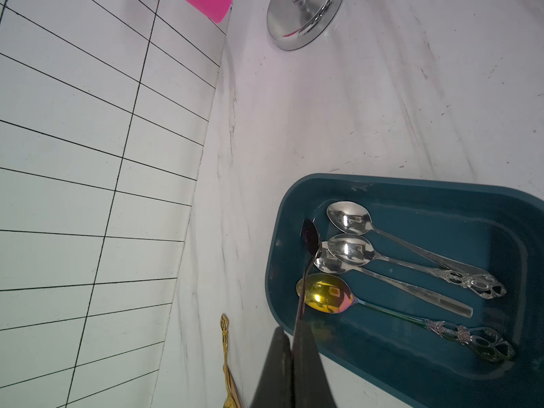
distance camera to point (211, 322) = 39.1 centimeters
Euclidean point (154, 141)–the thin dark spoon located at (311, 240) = 36.3 centimeters
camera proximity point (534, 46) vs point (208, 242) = point (534, 46)
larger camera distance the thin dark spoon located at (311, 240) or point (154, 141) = point (154, 141)
